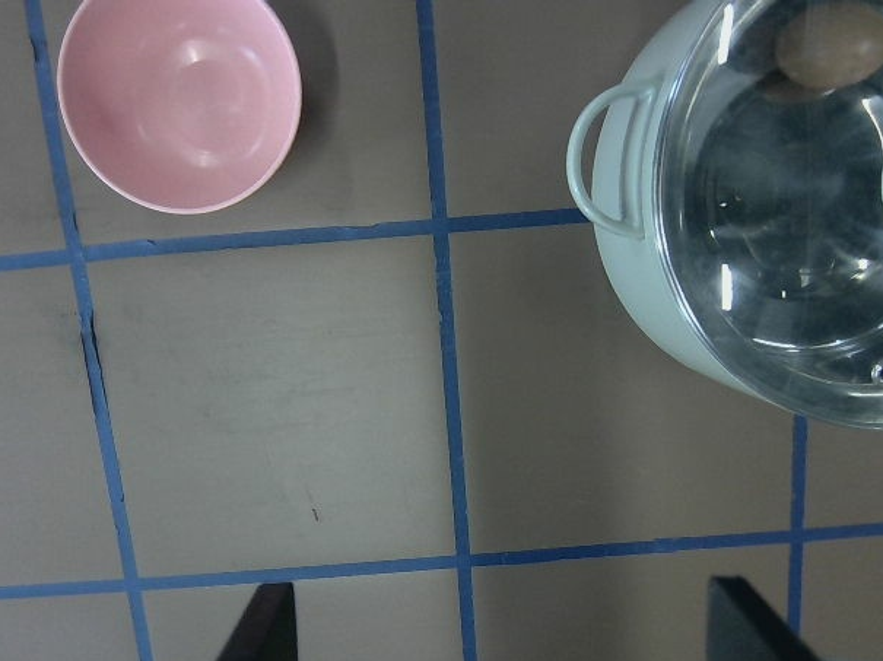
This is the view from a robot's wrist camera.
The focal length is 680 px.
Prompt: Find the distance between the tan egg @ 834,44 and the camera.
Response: It's about 34.7 centimeters away.

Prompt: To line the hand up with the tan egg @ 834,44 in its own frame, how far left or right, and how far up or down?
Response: To line the gripper up with the tan egg @ 834,44 in its own frame, it should move 19.0 centimeters to the right and 19.6 centimeters up.

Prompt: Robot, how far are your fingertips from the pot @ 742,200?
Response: Something like 32.7 centimeters.

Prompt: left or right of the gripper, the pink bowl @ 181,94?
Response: Easy: left.

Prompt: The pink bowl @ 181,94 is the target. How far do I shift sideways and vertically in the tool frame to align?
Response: Go 17.2 centimeters to the left and 18.8 centimeters up.

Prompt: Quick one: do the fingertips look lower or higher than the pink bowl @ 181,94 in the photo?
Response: The fingertips are lower in the photo.

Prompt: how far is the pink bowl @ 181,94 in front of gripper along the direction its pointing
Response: About 27.2 centimeters along the axis.

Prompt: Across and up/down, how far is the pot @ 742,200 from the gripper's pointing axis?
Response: The alignment correction needed for the pot @ 742,200 in the gripper frame is 16.5 centimeters to the right and 12.2 centimeters up.

